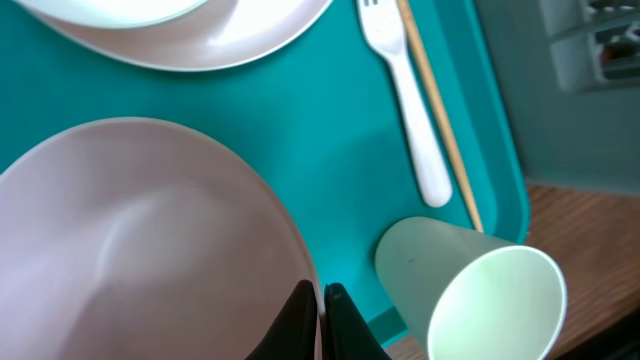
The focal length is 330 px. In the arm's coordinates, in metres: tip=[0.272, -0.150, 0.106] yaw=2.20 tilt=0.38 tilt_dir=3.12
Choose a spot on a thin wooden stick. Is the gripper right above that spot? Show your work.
Thin wooden stick: at (418, 51)
Going straight down, the gripper lands at: (276, 206)
Offset right in the picture ≈ 0.091 m
Offset up in the picture ≈ 0.097 m
Picture right, in the arm's axes = (cos(yaw), sin(yaw)) = (cos(2.20), sin(2.20)) = (-0.589, 0.808)
Picture up, in the arm's axes = (-sin(yaw), cos(yaw)) = (-0.808, -0.589)
Move = offset right · picture right + offset up · picture up = 0.091 · (-0.589, 0.808) + 0.097 · (-0.808, -0.589) = (-0.132, 0.016) m
Target = tip + move = (0.272, -0.150) + (-0.132, 0.016) = (0.140, -0.134) m
Distance to move = √((-0.132)² + 0.016²) = 0.133 m
Lined up (within 0.02 m)? 0.133 ≥ 0.02, so no
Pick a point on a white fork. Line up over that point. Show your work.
White fork: at (381, 19)
Going straight down, the gripper lands at: (276, 206)
Offset right in the picture ≈ 0.064 m
Offset up in the picture ≈ 0.114 m
Picture right, in the arm's axes = (cos(yaw), sin(yaw)) = (cos(2.20), sin(2.20)) = (-0.589, 0.808)
Picture up, in the arm's axes = (-sin(yaw), cos(yaw)) = (-0.808, -0.589)
Move = offset right · picture right + offset up · picture up = 0.064 · (-0.589, 0.808) + 0.114 · (-0.808, -0.589) = (-0.130, -0.015) m
Target = tip + move = (0.272, -0.150) + (-0.130, -0.015) = (0.142, -0.165) m
Distance to move = √((-0.130)² + (-0.015)²) = 0.131 m
Lined up already (within 0.02 m)? 0.131 ≥ 0.02, so no
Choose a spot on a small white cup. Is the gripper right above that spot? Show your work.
Small white cup: at (476, 286)
Going straight down, the gripper lands at: (276, 206)
Offset right in the picture ≈ 0.119 m
Offset up in the picture ≈ -0.047 m
Picture right, in the arm's axes = (cos(yaw), sin(yaw)) = (cos(2.20), sin(2.20)) = (-0.589, 0.808)
Picture up, in the arm's axes = (-sin(yaw), cos(yaw)) = (-0.808, -0.589)
Move = offset right · picture right + offset up · picture up = 0.119 · (-0.589, 0.808) + (-0.047) · (-0.808, -0.589) = (-0.032, 0.124) m
Target = tip + move = (0.272, -0.150) + (-0.032, 0.124) = (0.240, -0.026) m
Distance to move = √((-0.032)² + 0.124²) = 0.128 m
Lined up (within 0.02 m)? 0.128 ≥ 0.02, so no
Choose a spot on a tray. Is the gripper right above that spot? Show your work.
Tray: at (298, 108)
Going straight down, the gripper lands at: (276, 206)
Offset right in the picture ≈ 0.014 m
Offset up in the picture ≈ 0.060 m
Picture right, in the arm's axes = (cos(yaw), sin(yaw)) = (cos(2.20), sin(2.20)) = (-0.589, 0.808)
Picture up, in the arm's axes = (-sin(yaw), cos(yaw)) = (-0.808, -0.589)
Move = offset right · picture right + offset up · picture up = 0.014 · (-0.589, 0.808) + 0.060 · (-0.808, -0.589) = (-0.057, -0.024) m
Target = tip + move = (0.272, -0.150) + (-0.057, -0.024) = (0.215, -0.174) m
Distance to move = √((-0.057)² + (-0.024)²) = 0.062 m
Lined up (within 0.02 m)? 0.062 ≥ 0.02, so no
